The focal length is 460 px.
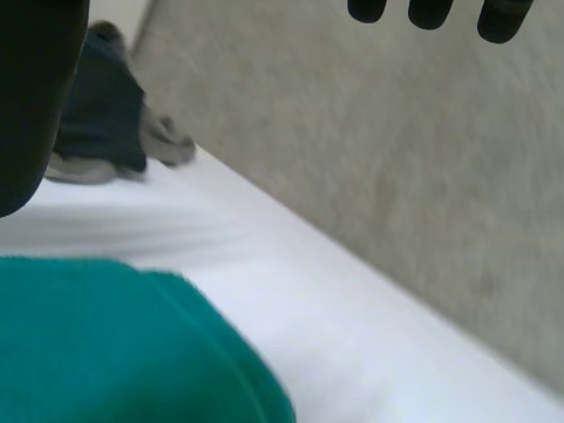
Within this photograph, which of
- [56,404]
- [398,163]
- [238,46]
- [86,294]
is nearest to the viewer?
[56,404]

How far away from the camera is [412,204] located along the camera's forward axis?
2.134ft

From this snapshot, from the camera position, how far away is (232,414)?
24.2cm

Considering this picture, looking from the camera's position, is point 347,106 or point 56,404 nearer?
point 56,404

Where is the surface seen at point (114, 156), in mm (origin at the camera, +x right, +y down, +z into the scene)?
(-184, -61, 506)

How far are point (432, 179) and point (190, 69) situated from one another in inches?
19.42

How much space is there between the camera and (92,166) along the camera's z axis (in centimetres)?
49.2

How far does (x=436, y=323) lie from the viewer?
1.960 ft

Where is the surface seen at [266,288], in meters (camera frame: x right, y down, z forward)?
(-0.015, 0.076, 0.464)

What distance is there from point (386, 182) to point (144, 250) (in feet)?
1.240

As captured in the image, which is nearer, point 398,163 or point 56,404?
point 56,404

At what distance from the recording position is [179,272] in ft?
1.362

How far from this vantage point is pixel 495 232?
0.596 metres

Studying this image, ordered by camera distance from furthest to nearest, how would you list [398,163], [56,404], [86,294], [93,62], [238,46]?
[238,46] > [398,163] > [93,62] > [86,294] > [56,404]

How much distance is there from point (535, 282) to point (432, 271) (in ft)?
0.414

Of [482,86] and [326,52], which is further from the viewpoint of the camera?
[326,52]

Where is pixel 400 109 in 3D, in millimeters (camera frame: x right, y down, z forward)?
(169, -146, 653)

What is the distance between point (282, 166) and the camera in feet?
2.492

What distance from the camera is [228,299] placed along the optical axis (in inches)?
16.21

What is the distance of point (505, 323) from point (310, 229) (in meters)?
0.292

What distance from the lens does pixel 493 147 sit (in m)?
0.591

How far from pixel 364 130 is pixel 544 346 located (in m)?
0.366

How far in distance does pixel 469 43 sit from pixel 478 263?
291 millimetres
